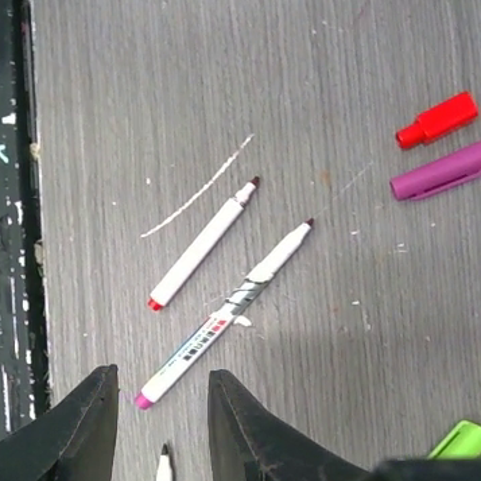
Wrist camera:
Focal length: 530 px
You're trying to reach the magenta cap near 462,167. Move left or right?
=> Right.
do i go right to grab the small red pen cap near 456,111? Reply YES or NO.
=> YES.
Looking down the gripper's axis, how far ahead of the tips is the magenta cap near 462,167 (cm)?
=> 12.2 centimetres.
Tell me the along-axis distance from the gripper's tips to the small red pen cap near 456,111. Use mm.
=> 141 millimetres.
